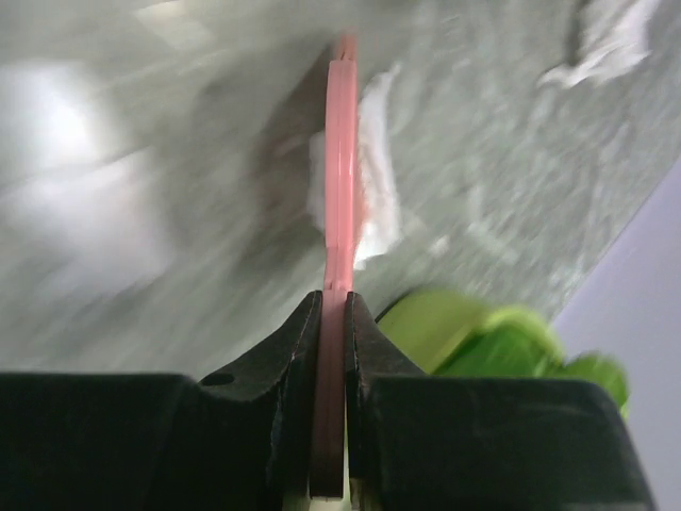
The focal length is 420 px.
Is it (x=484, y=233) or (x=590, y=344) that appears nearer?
(x=484, y=233)

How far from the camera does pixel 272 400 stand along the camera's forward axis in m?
0.060

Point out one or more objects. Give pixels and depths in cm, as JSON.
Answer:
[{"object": "brush", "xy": [339, 181], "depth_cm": 14.1}]

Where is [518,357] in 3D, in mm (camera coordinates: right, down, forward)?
(94, 58, 231)

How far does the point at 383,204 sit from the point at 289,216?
0.060 meters

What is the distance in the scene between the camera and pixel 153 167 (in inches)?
7.73

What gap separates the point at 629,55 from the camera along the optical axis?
0.323 metres

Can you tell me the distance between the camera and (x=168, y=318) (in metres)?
0.236

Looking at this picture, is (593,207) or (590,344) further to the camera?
(590,344)

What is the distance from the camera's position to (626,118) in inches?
16.27

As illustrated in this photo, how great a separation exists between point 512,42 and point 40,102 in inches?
10.92

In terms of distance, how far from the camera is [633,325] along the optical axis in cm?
50.2

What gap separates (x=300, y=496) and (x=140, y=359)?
0.179 m

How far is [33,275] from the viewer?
189mm

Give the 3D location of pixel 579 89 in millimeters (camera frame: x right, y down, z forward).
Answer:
(196, -138, 351)

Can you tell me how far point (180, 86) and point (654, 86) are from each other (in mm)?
457

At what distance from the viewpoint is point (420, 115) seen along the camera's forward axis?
0.270 metres
